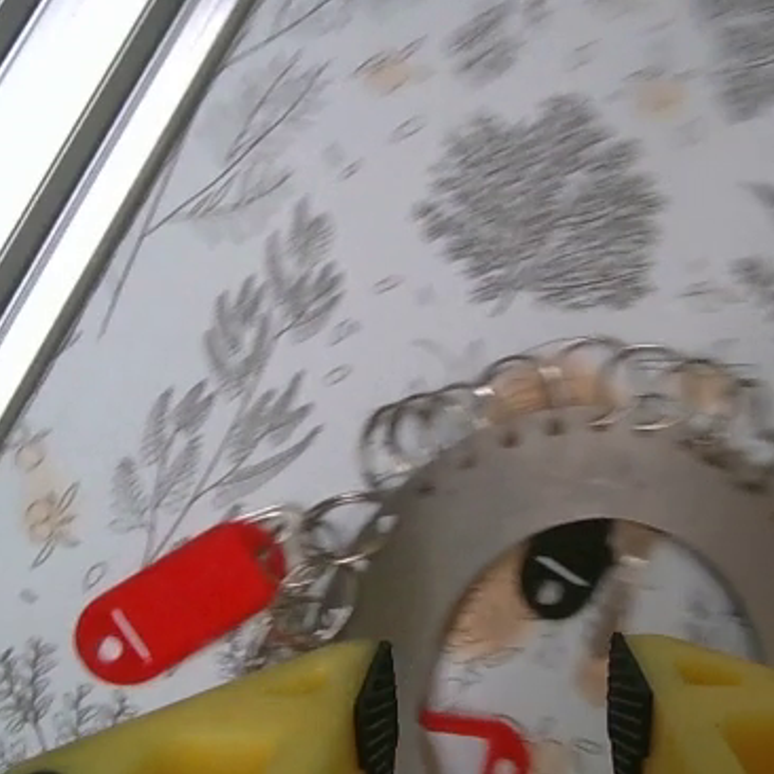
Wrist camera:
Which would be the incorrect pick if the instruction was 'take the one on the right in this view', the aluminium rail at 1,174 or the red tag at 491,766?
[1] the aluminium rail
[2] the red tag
[1]
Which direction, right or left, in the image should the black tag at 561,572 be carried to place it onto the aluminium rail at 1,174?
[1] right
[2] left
[2]
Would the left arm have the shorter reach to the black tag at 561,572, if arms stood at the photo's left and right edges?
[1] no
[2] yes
[1]
